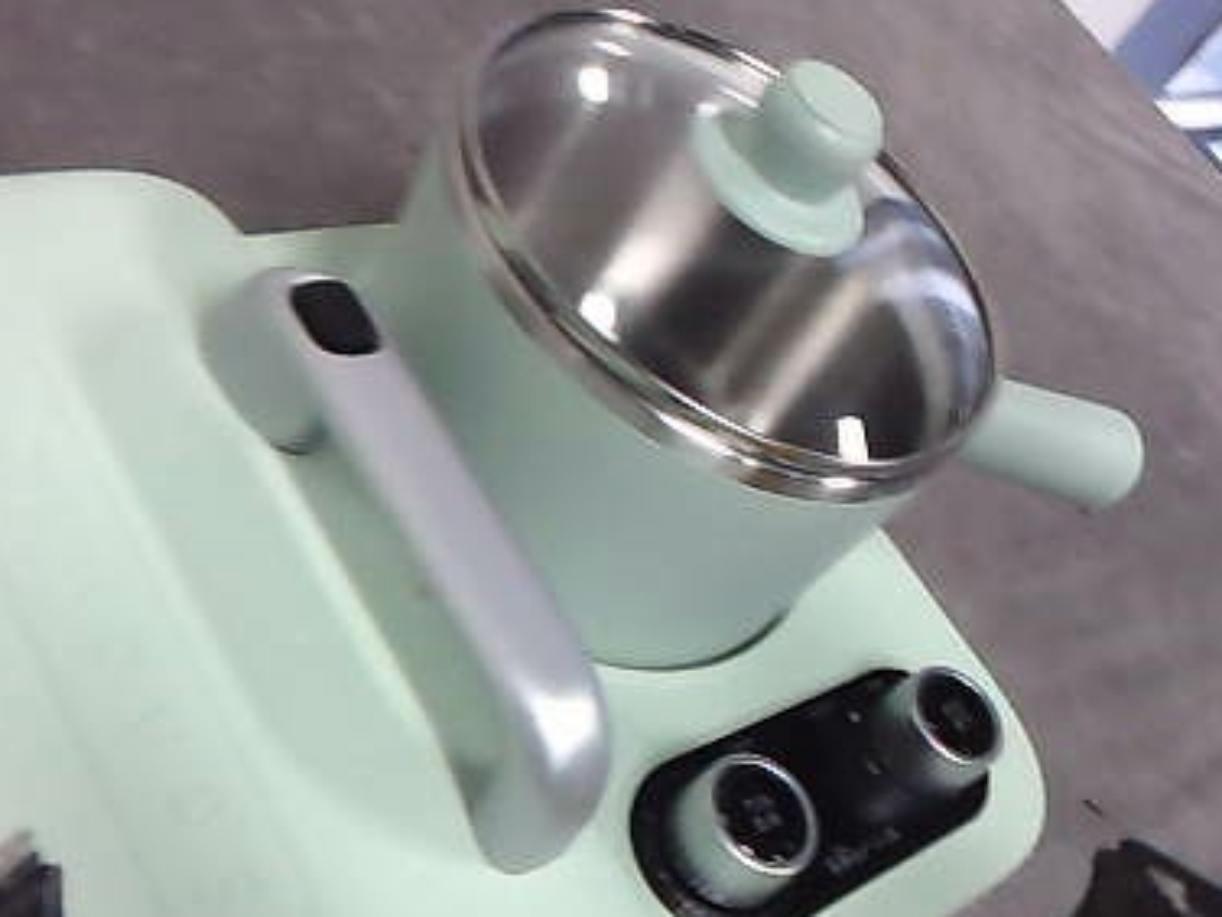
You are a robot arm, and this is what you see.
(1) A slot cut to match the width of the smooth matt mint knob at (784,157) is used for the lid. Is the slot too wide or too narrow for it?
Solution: too narrow
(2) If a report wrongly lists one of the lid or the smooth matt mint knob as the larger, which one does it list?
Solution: the smooth matt mint knob
